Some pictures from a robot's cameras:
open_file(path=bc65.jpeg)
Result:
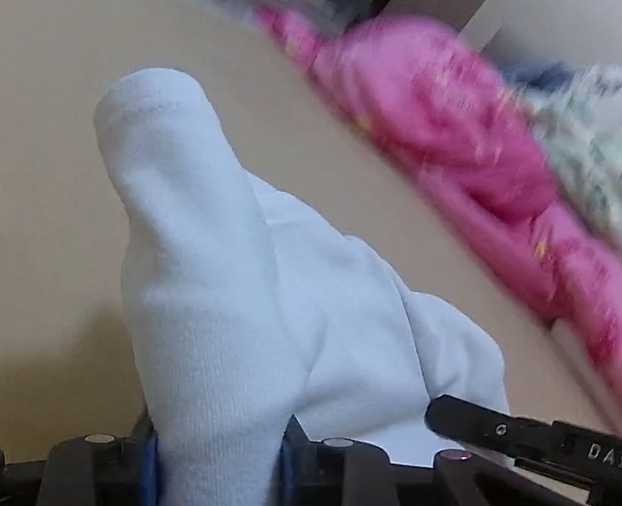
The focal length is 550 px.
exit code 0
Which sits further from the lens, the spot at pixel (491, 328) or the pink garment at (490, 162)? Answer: The pink garment at (490, 162)
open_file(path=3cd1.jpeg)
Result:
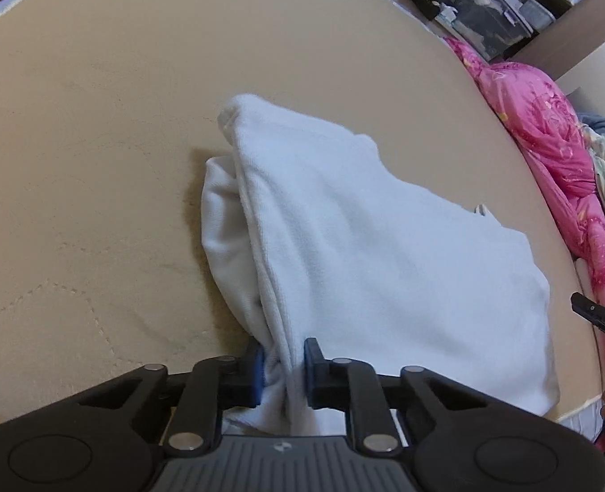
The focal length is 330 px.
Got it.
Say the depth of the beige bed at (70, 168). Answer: Approx. 0.149 m
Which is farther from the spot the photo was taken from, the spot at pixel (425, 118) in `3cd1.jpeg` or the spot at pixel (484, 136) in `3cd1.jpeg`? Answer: The spot at pixel (484, 136) in `3cd1.jpeg`
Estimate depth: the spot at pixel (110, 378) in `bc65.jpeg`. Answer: Approx. 0.294 m
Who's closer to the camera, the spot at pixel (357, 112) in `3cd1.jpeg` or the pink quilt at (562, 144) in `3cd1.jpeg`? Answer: The spot at pixel (357, 112) in `3cd1.jpeg`
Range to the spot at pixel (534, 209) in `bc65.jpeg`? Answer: Approx. 1.181 m
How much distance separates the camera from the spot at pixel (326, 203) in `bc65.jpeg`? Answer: Approx. 0.740 m
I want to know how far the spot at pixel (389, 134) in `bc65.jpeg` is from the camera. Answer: Approx. 1.183 m
